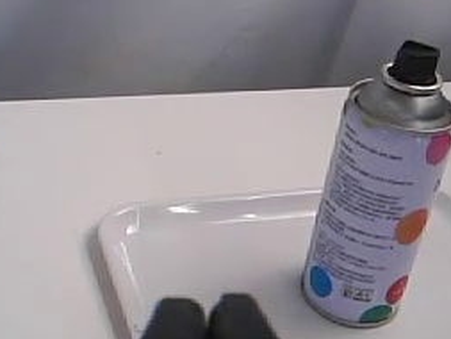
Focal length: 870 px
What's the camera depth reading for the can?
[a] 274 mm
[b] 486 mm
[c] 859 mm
b
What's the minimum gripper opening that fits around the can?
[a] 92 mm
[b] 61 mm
b
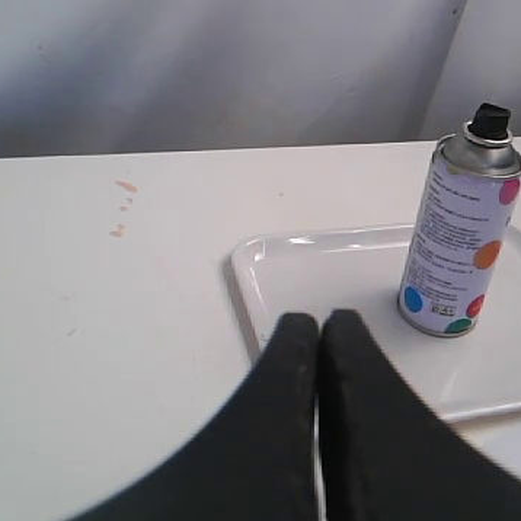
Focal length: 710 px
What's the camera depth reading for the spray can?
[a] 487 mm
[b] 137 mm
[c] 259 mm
a
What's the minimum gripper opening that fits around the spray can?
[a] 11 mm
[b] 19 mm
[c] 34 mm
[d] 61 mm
d
